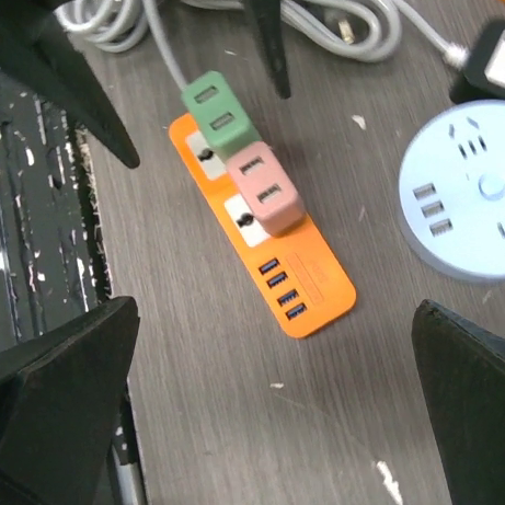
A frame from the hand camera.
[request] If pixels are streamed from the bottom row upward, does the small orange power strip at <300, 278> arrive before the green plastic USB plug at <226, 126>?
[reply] yes
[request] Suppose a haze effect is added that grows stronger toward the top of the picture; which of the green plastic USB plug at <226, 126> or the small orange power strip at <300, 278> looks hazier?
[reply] the green plastic USB plug
